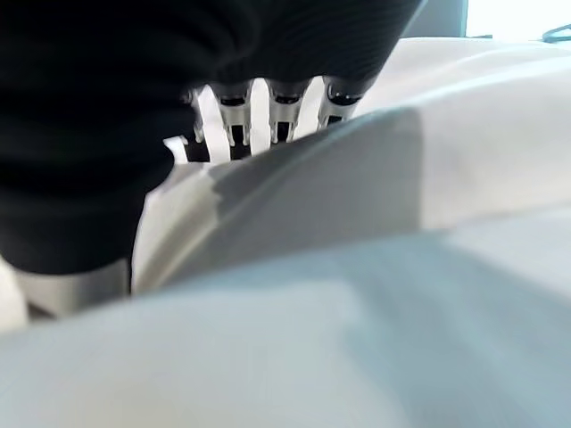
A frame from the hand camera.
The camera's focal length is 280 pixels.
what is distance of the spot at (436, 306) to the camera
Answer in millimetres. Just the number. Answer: 79
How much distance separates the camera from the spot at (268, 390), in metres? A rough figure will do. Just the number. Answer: 0.07
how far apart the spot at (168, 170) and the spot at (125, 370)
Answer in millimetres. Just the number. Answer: 55
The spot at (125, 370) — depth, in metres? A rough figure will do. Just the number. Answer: 0.07
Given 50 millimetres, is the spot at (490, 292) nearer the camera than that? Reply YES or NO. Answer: NO
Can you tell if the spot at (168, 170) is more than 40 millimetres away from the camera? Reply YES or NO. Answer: YES
